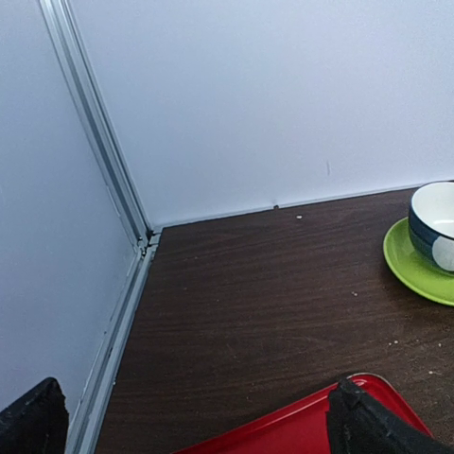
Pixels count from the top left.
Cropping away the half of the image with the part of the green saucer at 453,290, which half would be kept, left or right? Left.
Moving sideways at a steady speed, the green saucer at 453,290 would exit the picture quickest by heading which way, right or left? Right.
